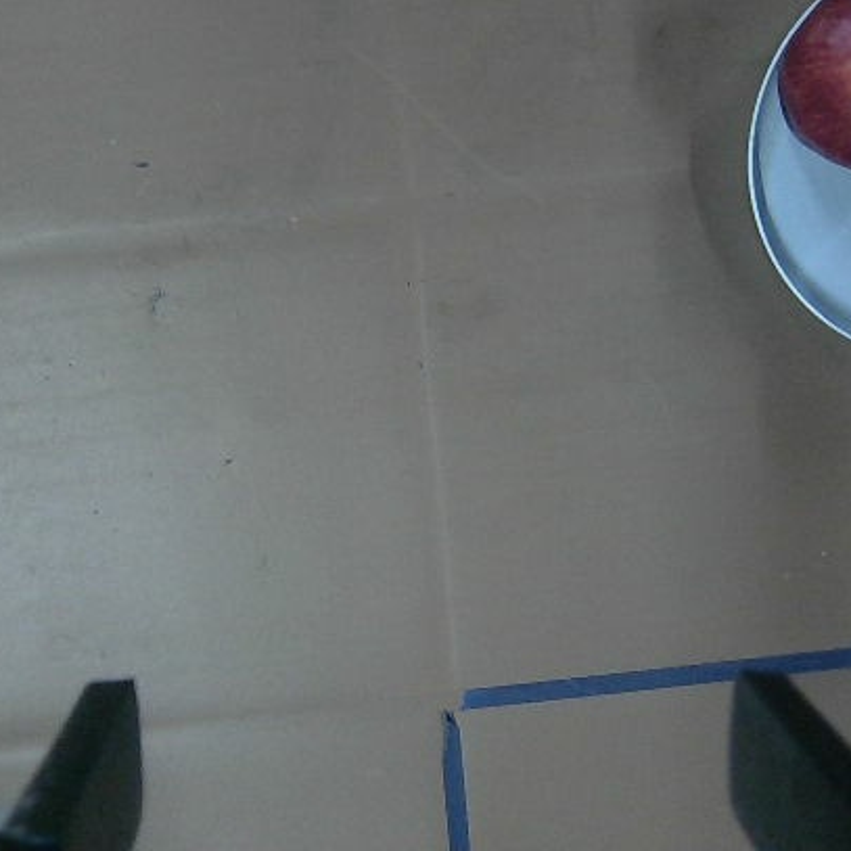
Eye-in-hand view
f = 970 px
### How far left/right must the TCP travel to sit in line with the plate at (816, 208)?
Around 7.7 inches right.

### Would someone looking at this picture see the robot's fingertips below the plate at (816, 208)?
Yes.

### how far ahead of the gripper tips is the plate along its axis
Something like 11.3 inches.

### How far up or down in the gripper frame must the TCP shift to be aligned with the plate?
The plate is 3.8 inches up.

